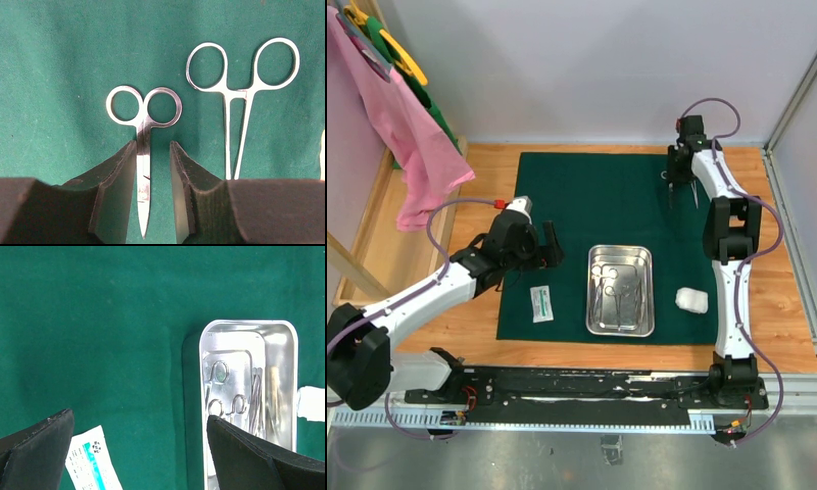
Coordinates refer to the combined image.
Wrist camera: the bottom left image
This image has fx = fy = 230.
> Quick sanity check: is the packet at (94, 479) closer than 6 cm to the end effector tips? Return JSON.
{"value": false}
